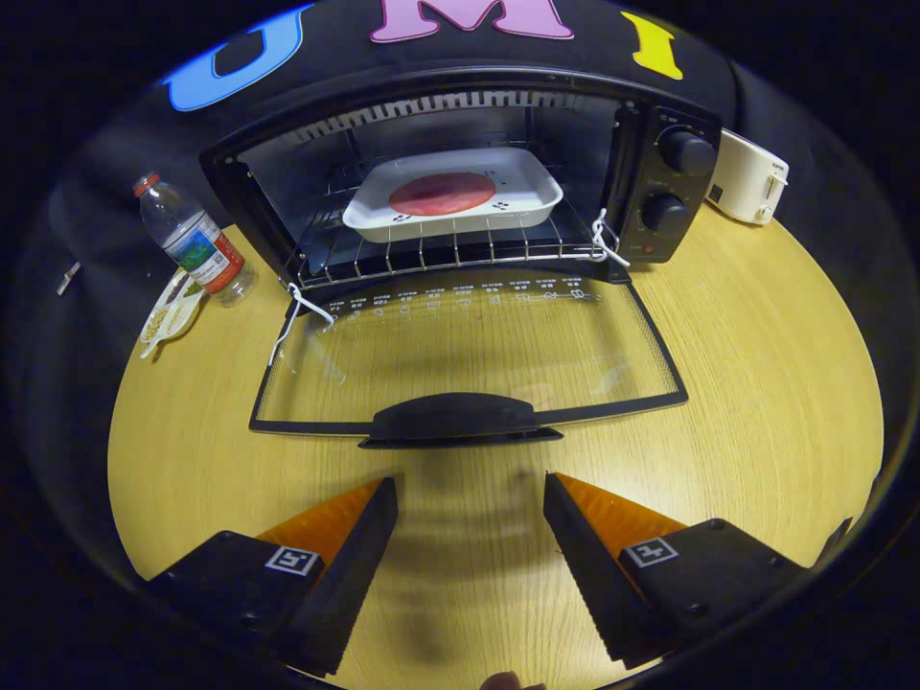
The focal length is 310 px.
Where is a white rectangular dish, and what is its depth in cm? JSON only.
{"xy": [453, 196], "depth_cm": 19.2}
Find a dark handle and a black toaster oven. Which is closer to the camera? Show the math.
Dark handle: pixel (456, 422), depth ≈ 17.1 cm
Black toaster oven: pixel (672, 182), depth ≈ 15.0 cm
Comparison: 15.0 < 17.1
Closer to the camera: black toaster oven
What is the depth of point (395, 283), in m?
0.25
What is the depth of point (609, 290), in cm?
23.0
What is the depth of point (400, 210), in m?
0.19
